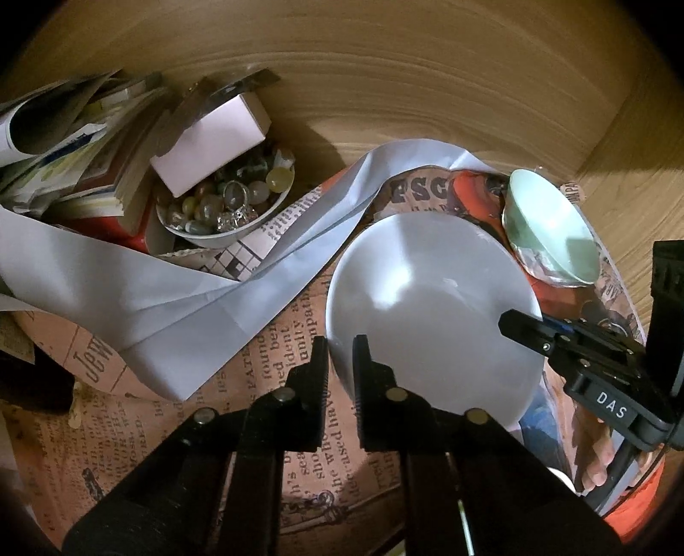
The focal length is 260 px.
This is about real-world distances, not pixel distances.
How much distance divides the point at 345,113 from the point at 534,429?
11.88 inches

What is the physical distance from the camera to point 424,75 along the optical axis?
163 mm

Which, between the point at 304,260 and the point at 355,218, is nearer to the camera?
the point at 304,260

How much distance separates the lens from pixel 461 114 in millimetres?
198

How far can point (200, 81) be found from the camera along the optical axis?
0.114m

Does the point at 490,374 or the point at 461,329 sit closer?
the point at 490,374

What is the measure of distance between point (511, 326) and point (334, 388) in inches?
4.65

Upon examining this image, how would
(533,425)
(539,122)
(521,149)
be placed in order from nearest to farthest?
(533,425) < (539,122) < (521,149)

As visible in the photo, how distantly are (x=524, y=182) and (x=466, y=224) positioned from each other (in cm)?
14.5

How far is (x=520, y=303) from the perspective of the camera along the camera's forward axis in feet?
0.491

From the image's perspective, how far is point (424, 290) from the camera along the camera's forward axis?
0.582 feet

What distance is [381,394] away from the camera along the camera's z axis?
0.081 metres

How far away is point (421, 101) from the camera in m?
0.186

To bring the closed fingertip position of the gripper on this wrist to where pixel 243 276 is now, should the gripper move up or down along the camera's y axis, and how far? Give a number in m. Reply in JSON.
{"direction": "up", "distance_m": 0.034}

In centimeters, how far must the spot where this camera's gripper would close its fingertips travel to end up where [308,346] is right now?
3.6

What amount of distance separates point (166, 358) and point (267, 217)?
0.112 m

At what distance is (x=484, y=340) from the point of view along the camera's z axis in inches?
6.38

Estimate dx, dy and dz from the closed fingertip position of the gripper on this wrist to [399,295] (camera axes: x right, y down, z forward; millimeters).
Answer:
(40, -21, 43)

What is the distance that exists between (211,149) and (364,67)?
0.131m

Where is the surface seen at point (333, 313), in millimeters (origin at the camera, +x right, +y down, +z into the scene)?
(-4, 19, 130)

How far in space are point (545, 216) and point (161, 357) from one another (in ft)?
1.283

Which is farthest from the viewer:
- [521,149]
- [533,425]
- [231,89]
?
[521,149]

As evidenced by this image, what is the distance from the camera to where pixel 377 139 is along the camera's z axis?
0.219m

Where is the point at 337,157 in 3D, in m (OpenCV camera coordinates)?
(-0.003, -0.112, 0.232)

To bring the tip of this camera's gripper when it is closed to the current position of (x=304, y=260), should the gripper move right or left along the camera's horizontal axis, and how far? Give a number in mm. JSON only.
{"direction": "left", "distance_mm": 24}

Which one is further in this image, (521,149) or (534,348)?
(521,149)

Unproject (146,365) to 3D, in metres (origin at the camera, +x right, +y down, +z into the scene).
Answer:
(-0.120, 0.055, 0.122)
